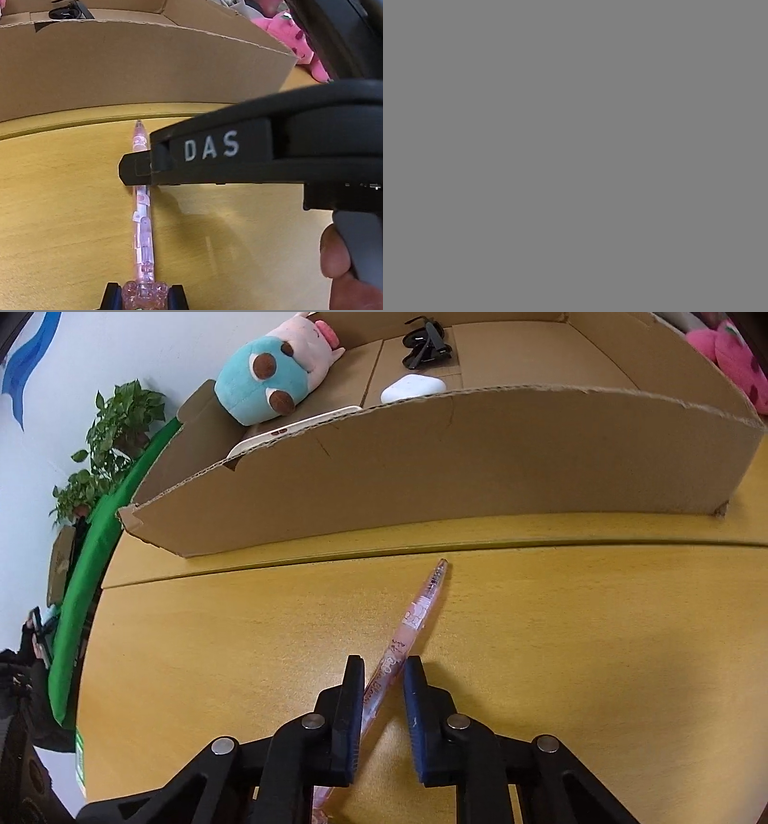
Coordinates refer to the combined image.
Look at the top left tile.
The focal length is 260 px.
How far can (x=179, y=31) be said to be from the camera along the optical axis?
191 mm

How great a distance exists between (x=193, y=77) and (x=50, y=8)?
31.6cm

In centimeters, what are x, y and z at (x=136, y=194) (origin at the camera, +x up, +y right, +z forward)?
(-2.3, -3.2, 14.9)

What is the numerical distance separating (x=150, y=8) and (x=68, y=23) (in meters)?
0.381

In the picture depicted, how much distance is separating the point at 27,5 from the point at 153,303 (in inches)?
18.59

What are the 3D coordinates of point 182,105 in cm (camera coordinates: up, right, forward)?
(4.9, -0.8, 25.0)

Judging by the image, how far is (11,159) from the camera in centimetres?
13.9

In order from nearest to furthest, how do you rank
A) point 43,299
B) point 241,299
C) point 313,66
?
point 43,299 < point 241,299 < point 313,66

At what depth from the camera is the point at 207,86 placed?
0.255 m

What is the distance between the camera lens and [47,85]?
163 mm

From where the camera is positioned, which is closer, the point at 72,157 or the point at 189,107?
the point at 72,157

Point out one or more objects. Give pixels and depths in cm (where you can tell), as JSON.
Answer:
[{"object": "cardboard box", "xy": [75, 76], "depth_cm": 17.2}, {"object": "pink see-through pen", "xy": [143, 225]}]

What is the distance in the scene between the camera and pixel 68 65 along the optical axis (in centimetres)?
16.2

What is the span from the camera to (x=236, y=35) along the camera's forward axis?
33.4 centimetres

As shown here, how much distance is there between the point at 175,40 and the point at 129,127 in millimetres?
81

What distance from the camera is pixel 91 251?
12.1 centimetres

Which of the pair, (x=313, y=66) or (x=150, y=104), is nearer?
(x=150, y=104)

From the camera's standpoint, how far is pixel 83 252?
0.388 feet
